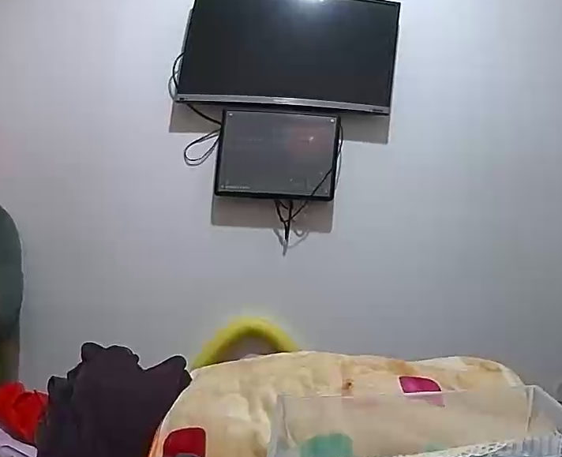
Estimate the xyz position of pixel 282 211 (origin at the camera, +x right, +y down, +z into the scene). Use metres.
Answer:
(0.006, -0.056, 1.654)

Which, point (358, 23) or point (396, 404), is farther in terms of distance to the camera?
point (358, 23)

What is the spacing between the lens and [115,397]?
77.4 centimetres

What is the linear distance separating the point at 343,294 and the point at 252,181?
0.499 meters

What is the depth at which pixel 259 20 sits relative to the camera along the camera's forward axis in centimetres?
158.2

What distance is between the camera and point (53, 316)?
1643 mm

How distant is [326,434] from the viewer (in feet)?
1.387

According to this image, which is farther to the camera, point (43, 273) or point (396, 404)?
point (43, 273)

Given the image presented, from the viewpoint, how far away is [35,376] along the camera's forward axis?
64.66 inches

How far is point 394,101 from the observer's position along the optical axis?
1.658 meters

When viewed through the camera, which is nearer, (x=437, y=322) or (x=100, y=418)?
(x=100, y=418)

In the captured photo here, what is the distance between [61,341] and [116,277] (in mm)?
327

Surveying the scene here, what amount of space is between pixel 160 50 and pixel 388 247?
1097 mm

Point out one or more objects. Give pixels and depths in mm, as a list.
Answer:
- beige blanket (266, 379): 854 mm

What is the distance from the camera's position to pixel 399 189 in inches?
65.26

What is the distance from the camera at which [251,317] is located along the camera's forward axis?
1657 millimetres

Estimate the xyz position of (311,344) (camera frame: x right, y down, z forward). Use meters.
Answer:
(0.102, 0.401, 1.659)

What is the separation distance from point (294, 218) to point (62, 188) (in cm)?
86.0
